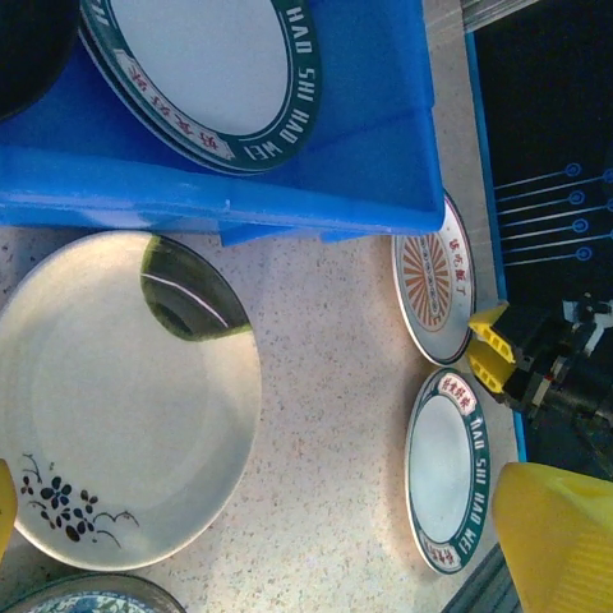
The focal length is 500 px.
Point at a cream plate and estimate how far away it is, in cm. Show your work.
Position in the image: (106, 397)
Opposite edges: (79, 567), (155, 235)
Apparent span = √((155 - 79)² + (567 - 235)²) = 341 px
Physical span ≈ 14.7 cm
Distance = focal length × physical span / apparent span = 500 × 14.7 / 341 = 21.6 cm
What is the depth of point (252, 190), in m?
0.173
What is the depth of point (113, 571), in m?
0.209
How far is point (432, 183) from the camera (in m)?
0.289
